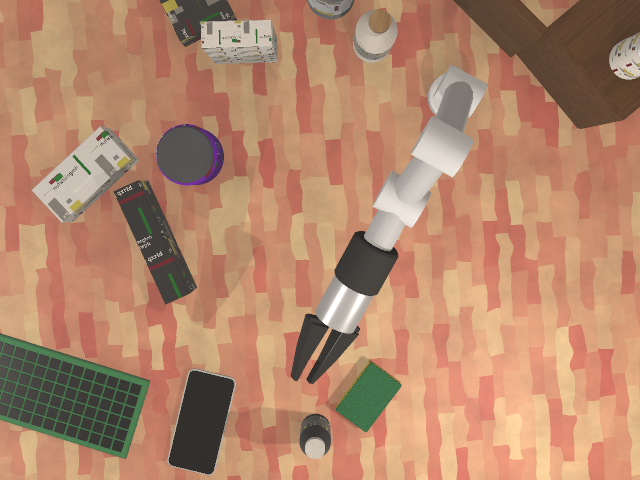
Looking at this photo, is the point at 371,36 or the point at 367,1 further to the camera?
the point at 367,1

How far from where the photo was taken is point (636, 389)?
1.667 m

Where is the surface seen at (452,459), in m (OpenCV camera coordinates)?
(0.211, 0.350, 1.674)

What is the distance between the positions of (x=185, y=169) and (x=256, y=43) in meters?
0.211

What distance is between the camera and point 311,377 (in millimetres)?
1510

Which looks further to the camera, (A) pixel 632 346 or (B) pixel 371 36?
(A) pixel 632 346

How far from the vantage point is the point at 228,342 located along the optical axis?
65.57 inches

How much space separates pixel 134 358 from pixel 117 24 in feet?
1.724

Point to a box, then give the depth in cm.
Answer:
[240,41], 144.6 cm

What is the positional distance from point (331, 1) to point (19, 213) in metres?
0.598

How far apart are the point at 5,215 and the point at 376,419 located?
2.186 ft

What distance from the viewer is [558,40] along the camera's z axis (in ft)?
4.598

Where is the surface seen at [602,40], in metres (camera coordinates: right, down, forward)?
(0.377, -0.266, 1.402)

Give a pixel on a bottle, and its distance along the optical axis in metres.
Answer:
[315,436], 1.559 metres

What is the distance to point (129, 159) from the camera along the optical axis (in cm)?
157.3

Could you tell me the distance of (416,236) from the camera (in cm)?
165.5

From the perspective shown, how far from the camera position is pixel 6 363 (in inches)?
65.01

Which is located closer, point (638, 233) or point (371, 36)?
point (371, 36)

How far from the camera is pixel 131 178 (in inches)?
65.04
